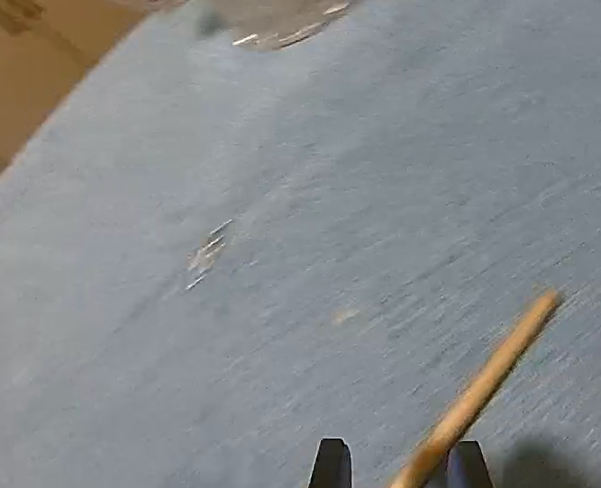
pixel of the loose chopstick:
<475, 394>
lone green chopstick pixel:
No lone green chopstick in view
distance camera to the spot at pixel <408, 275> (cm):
17
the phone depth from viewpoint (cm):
Phone not visible
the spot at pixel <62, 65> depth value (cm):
118
